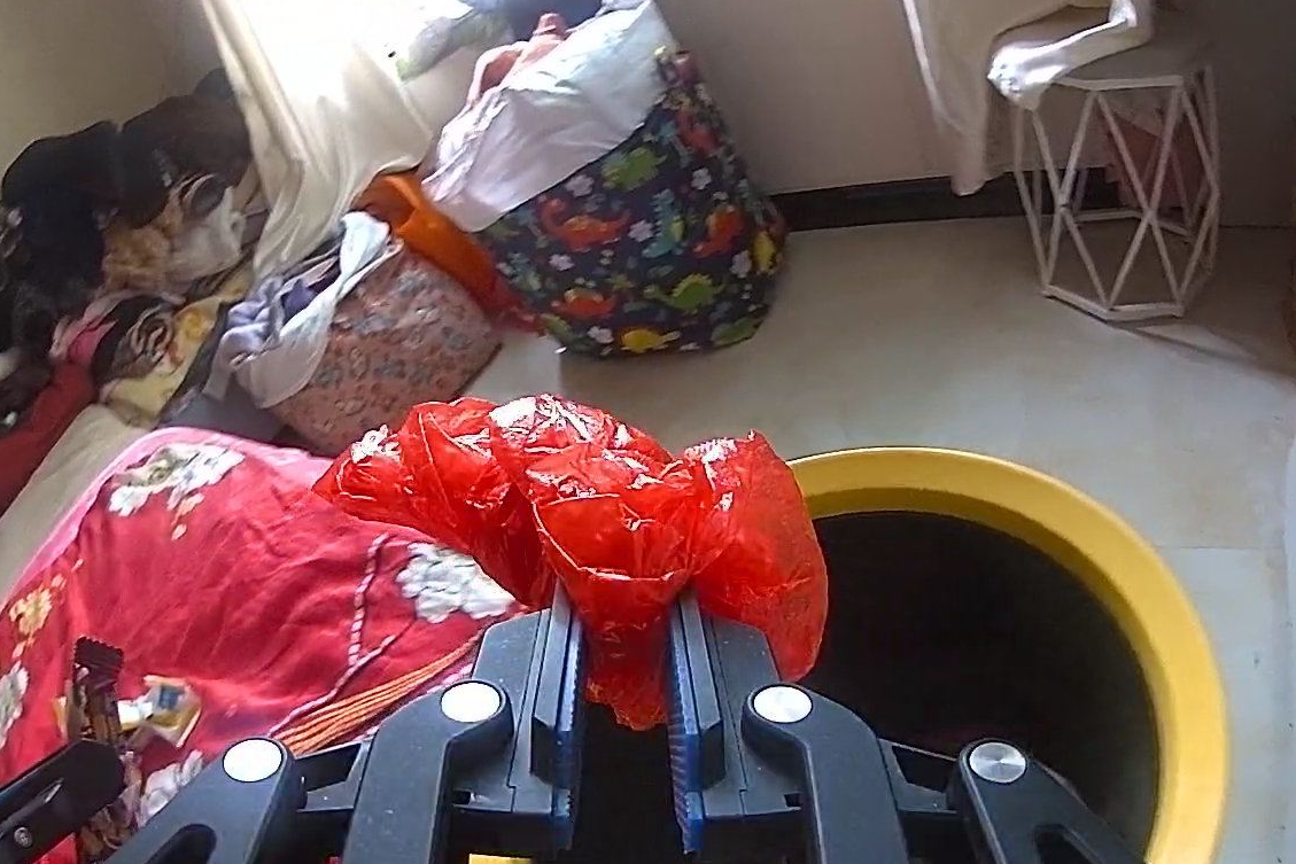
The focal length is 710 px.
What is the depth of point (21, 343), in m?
1.291
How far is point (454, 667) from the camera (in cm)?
31.3
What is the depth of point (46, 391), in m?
1.326
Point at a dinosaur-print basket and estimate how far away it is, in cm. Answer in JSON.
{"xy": [658, 247], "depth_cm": 115.9}
